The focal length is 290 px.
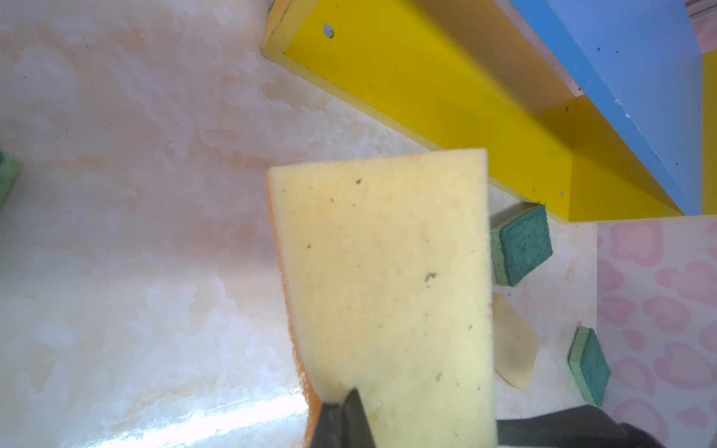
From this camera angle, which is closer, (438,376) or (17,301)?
(438,376)

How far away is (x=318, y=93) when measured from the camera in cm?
24.0

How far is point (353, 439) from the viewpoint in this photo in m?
0.069

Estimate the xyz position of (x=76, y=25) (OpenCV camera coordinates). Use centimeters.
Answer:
(-15.2, -10.0, 15.3)

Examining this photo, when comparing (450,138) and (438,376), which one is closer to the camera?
(438,376)

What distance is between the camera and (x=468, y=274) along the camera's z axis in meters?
0.099

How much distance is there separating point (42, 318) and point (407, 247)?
185 millimetres

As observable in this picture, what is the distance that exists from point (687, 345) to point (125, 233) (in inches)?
31.99

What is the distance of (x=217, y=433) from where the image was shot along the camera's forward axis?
0.592 feet

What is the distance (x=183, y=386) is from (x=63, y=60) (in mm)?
183

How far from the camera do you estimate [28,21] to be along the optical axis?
0.464ft

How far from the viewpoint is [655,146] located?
10.31 inches

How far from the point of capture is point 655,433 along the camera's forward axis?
1.792ft

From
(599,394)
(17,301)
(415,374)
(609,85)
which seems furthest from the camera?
(599,394)

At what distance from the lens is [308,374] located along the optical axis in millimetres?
83

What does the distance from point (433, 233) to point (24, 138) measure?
0.200m

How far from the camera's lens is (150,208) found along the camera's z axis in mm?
167

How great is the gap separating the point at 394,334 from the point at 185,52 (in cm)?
20.2

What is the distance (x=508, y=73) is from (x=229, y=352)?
42.8 centimetres

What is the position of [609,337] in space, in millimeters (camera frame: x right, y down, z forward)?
(496, 212, 603)

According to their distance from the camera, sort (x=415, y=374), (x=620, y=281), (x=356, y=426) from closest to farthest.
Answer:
(x=356, y=426) → (x=415, y=374) → (x=620, y=281)

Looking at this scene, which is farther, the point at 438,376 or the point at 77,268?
the point at 77,268

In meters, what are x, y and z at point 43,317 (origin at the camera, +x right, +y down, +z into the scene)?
(-0.160, 0.045, 0.136)
